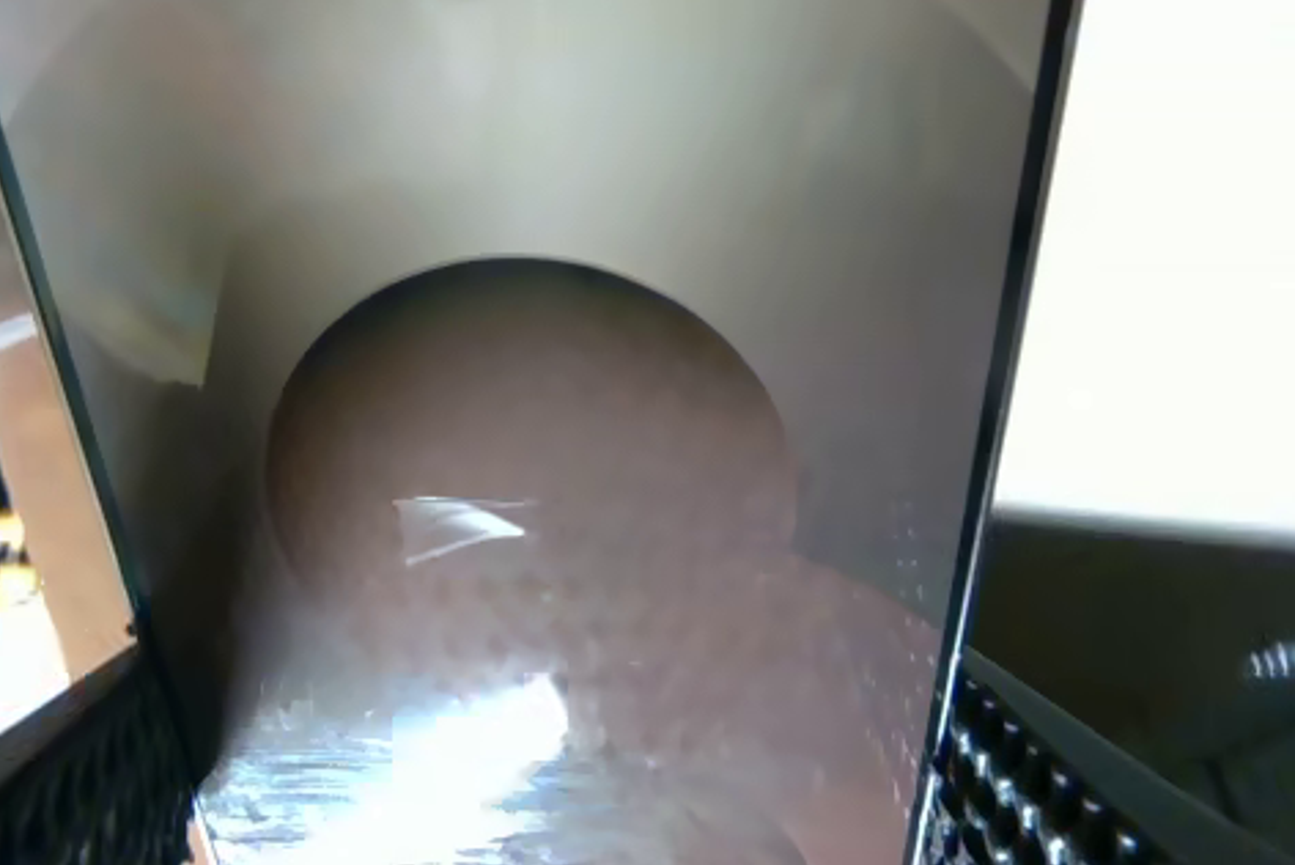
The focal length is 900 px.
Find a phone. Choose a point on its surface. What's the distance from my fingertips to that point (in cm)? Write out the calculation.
Where the fingertips would meet: at (565, 693), depth: about 9.5 cm
Phone: at (522, 174), depth: about 7.2 cm
Ahead = object depth - fingertip depth = 7.2 - 9.5 = -2.3 cm
Right of the fingertips: about -0.3 cm
Down from the fingertips: about -5.0 cm
Straight-line distance = sqrt(ahead^2 + right^2 + down^2) = sqrt((-2.3)^2 + (-0.3)^2 + (-5.0)^2) = 5.5 cm
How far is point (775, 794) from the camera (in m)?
0.092
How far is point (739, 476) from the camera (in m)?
0.083
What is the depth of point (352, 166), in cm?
7.2
